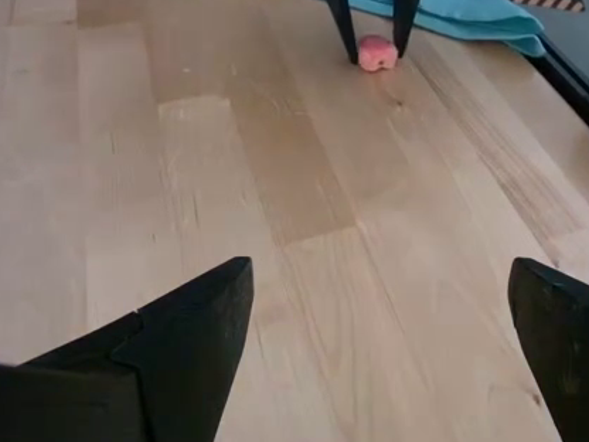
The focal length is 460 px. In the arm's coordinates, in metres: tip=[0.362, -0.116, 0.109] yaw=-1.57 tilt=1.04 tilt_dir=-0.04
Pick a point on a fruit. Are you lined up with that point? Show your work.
Fruit: pixel (375, 55)
Where the gripper would land if lowered vertically: (352, 412)
Error right in the picture: about 0.019 m
Error up in the picture: about 0.238 m
Picture right, in the arm's axes = (cos(yaw), sin(yaw)) = (cos(-1.57), sin(-1.57)) = (0.001, -1.000)
Picture up, in the arm's axes = (-sin(yaw), cos(yaw)) = (1.000, 0.001)
Move = error right * picture right + error up * picture up = 0.019 * (0.001, -1.000) + 0.238 * (1.000, 0.001) = (0.238, -0.019) m
Goal = tip + move = (0.362, -0.116) + (0.238, -0.019) = (0.600, -0.135) m
Distance to move = sqrt(0.238^2 + (-0.019)^2) = 0.239 m
Lined up (within 0.02 m)? 0.239 >= 0.02, so no
